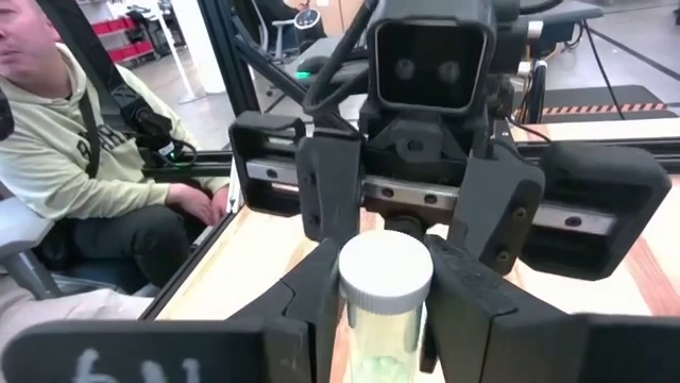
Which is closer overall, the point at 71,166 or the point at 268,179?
the point at 268,179

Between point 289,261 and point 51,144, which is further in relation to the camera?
point 51,144

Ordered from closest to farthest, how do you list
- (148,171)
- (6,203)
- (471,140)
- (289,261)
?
(471,140), (289,261), (148,171), (6,203)

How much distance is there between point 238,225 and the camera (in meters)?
0.522

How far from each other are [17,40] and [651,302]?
1.172 metres

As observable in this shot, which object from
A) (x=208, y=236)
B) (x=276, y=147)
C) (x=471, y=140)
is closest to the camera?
(x=471, y=140)

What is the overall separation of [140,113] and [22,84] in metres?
0.425

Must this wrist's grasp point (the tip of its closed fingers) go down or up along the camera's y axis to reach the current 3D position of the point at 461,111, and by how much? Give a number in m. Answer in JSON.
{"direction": "up", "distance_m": 0.053}

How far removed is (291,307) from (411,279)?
37 mm

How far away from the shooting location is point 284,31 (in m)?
3.189

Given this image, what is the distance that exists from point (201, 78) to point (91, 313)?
3904 millimetres

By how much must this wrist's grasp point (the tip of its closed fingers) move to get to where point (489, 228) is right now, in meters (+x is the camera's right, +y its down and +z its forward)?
(0.043, -0.005, 0.018)

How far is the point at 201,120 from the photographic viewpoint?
3.482 meters

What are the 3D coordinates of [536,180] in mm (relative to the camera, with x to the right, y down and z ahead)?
(71, -4, 126)

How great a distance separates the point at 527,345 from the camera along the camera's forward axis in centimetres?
5.2

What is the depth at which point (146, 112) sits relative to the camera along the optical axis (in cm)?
64.1

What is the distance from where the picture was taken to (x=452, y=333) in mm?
79

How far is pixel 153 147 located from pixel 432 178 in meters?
0.670

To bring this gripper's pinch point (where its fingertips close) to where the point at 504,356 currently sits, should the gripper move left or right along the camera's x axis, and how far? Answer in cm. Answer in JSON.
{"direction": "right", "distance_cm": 1.7}

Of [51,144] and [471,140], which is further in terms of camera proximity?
[51,144]

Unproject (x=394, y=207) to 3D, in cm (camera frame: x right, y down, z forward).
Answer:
(2.4, 0.8, 16.9)

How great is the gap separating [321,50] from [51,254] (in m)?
0.956

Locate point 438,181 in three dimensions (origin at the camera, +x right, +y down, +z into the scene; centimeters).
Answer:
(4.3, -0.5, 15.9)

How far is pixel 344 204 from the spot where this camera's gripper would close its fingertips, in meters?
0.041

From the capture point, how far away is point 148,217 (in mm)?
931

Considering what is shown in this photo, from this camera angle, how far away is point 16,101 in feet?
2.571

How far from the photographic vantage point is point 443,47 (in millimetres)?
129
